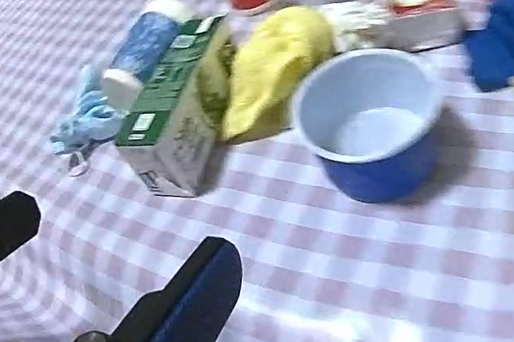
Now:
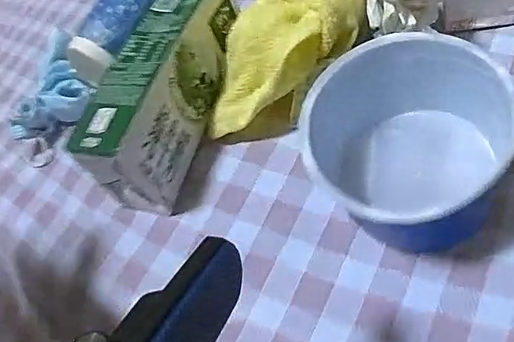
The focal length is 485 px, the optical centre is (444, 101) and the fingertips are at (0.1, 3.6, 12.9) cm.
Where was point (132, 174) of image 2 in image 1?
[167, 161]
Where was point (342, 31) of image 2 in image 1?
[317, 55]
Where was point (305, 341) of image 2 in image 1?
[299, 269]
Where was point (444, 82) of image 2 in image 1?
[390, 83]
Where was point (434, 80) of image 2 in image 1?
[383, 83]
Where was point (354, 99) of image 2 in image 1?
[329, 98]
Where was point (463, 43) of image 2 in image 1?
[402, 54]
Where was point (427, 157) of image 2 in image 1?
[381, 134]
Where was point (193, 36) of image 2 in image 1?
[207, 64]
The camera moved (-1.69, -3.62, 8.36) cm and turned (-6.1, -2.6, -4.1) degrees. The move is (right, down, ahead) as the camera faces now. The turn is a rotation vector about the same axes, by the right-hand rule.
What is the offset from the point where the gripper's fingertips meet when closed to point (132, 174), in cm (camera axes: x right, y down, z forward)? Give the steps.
In image 1: (167, 161)
Lens distortion: too large to triangulate
Estimated depth ~ 18.0 cm
Right of the camera ~ -13.8 cm
Down from the camera ~ 3.3 cm
Offset = (right, down, depth) - fingertips = (-13.8, 3.3, 18.0) - (0.1, 3.6, 12.9) = (-13.9, -0.3, 5.1) cm
Would the fingertips close on that exact spot? no
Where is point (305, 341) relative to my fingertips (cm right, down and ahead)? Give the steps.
In image 1: (299, 269)
Lens distortion: too large to triangulate
Estimated depth ~ 16.8 cm
Right of the camera ~ -5.5 cm
Down from the camera ~ 9.5 cm
Offset = (right, down, depth) - fingertips = (-5.5, 9.5, 16.8) - (0.1, 3.6, 12.9) = (-5.6, 5.9, 3.9) cm
Would the fingertips close on that exact spot? no
